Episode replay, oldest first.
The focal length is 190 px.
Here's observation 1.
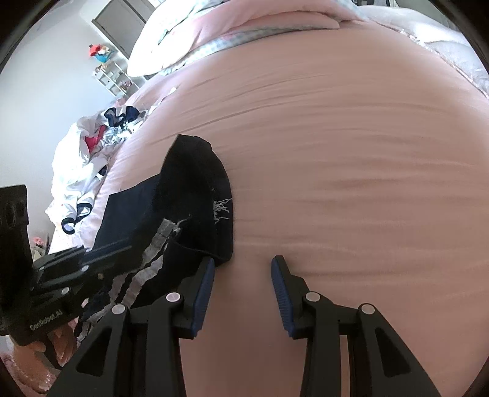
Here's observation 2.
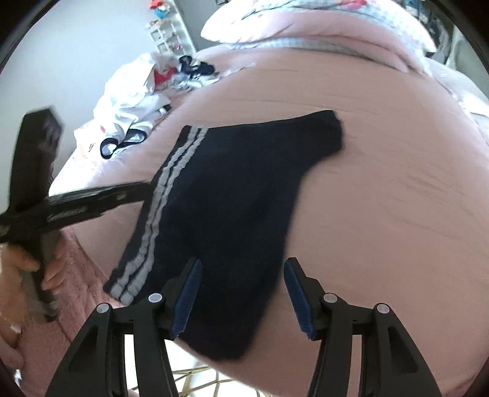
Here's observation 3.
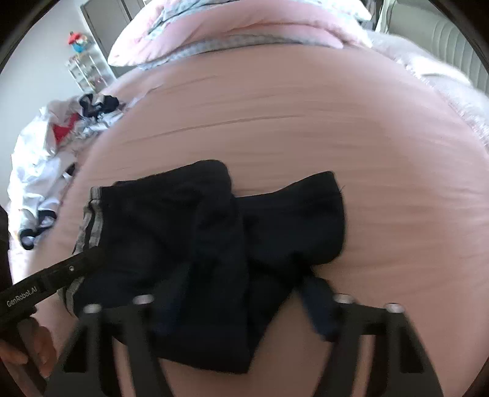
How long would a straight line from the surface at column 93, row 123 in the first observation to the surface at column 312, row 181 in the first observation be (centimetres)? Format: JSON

{"estimate_cm": 64.5}

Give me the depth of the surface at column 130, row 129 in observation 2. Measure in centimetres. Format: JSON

{"estimate_cm": 31.2}

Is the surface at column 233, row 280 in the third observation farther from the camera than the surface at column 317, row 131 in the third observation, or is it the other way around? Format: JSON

{"estimate": "surface at column 317, row 131 in the third observation"}

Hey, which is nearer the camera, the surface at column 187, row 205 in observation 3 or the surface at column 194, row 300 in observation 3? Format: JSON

{"estimate": "surface at column 194, row 300 in observation 3"}

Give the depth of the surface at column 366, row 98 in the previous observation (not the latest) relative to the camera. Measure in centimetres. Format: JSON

{"estimate_cm": 27.1}

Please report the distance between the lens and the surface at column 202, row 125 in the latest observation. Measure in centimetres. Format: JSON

{"estimate_cm": 24.2}

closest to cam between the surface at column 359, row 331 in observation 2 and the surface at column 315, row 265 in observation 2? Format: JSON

{"estimate": "surface at column 359, row 331 in observation 2"}

